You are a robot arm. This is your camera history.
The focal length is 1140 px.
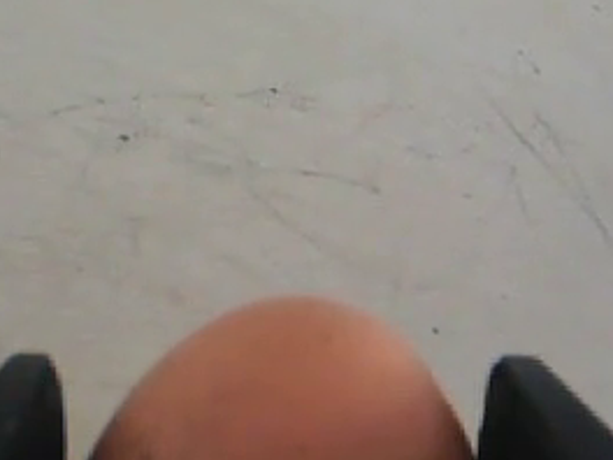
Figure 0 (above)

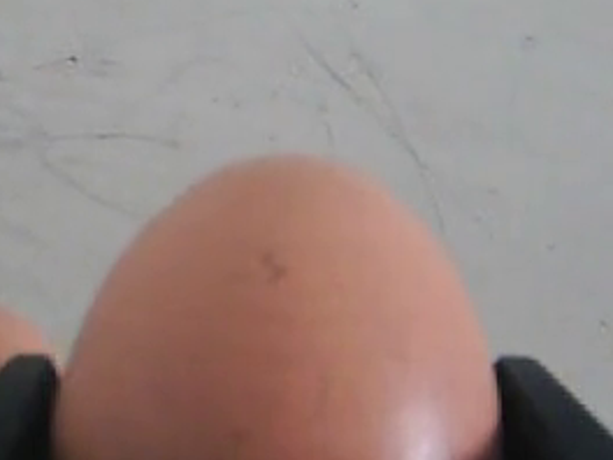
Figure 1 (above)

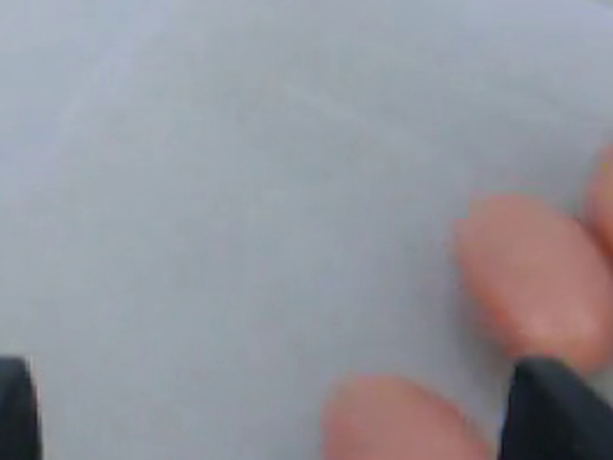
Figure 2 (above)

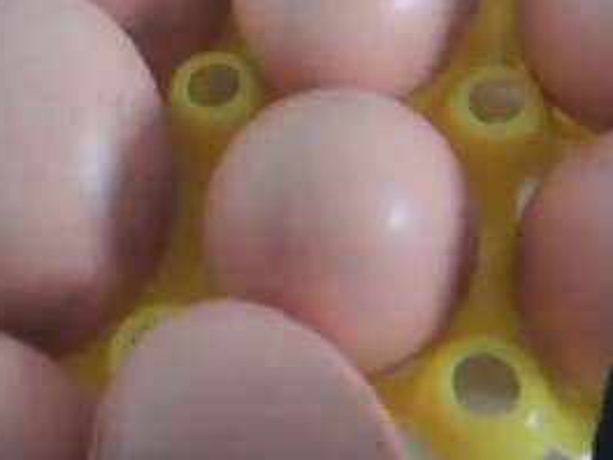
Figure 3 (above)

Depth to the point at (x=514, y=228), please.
18.0 cm

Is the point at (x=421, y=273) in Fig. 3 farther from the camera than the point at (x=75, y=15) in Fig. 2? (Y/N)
N

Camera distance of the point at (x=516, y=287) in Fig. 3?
17.6 cm

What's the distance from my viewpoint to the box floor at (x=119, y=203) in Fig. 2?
40.5 cm

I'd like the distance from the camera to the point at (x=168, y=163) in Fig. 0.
24.9 cm

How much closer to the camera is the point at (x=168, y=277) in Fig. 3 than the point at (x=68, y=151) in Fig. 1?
6.4 cm

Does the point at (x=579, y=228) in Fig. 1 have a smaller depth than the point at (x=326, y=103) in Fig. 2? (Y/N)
Y

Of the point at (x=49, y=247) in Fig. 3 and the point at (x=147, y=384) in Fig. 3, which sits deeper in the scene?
the point at (x=49, y=247) in Fig. 3

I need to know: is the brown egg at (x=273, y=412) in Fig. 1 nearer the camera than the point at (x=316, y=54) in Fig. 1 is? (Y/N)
Y

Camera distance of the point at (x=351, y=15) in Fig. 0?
28.9 cm

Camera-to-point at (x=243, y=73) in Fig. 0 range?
26.9 cm

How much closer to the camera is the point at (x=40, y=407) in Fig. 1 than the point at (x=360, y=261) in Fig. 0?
14.2 cm

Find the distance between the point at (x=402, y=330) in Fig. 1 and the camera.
9.8 cm

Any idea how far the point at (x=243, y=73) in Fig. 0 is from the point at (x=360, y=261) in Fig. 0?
5.6 cm

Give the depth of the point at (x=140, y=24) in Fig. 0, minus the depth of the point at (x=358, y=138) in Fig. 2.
-14.0 cm

